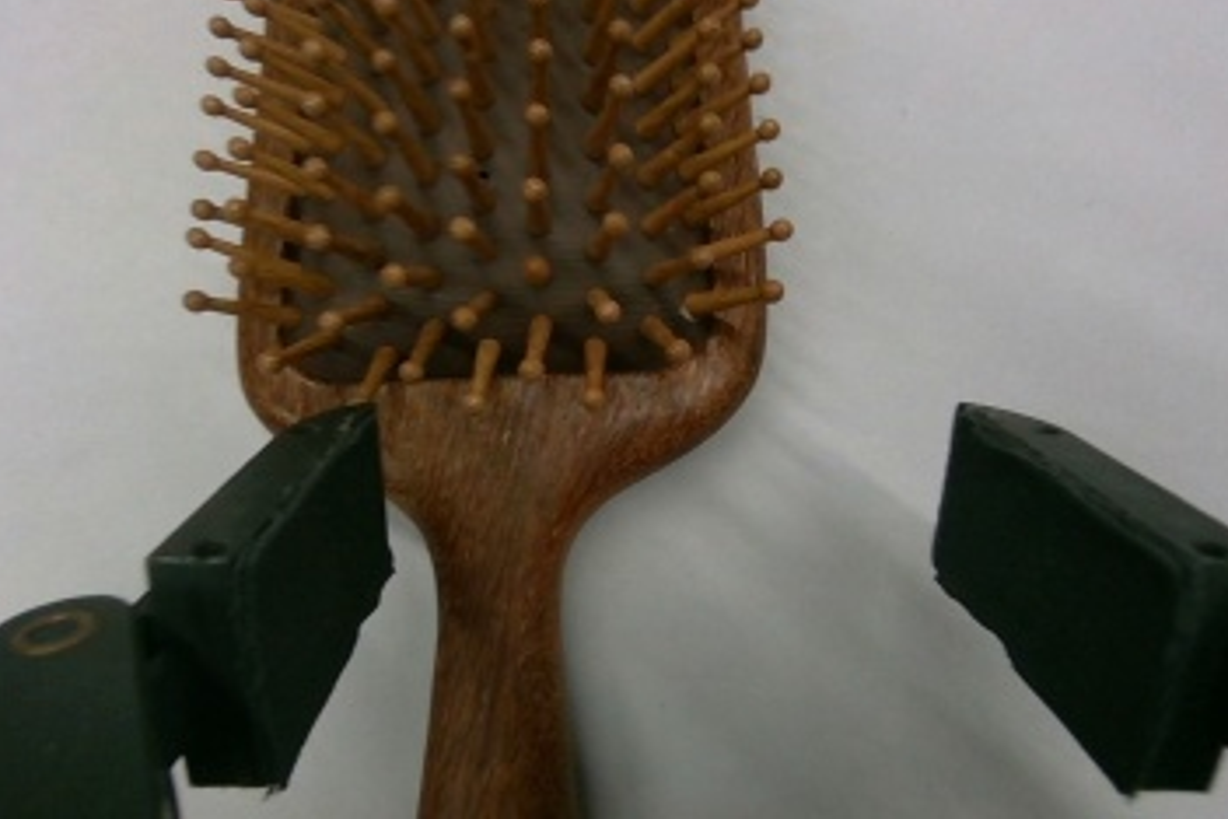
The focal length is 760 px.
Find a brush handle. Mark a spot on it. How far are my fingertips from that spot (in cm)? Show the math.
Where the fingertips would meet: pixel (652, 456), depth ≈ 11.2 cm
Brush handle: pixel (498, 754), depth ≈ 10.3 cm
Forward = object depth − fingertip depth = 10.3 − 11.2 = -0.9 cm
Right of the fingertips ≈ -2.2 cm
Down from the fingertips ≈ 4.0 cm
Straight-line distance = √(forward² + right² + down²) = √((-0.9)² + (-2.2)² + 4.0²) = 4.7 cm
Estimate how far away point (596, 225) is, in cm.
10.1
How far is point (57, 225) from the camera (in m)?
0.141
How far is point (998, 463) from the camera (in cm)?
7.9
